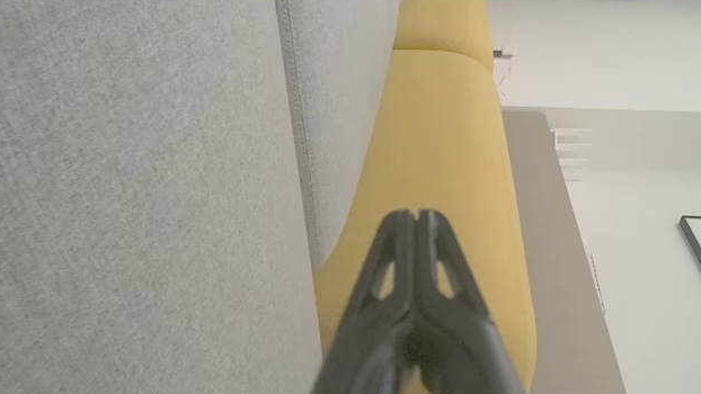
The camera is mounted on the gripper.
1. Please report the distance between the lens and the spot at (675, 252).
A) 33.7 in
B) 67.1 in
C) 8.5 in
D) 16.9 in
B
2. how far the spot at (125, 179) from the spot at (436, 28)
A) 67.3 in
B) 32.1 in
A
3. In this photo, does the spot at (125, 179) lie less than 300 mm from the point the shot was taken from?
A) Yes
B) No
A
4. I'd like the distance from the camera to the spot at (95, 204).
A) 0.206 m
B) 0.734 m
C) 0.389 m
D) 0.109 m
A
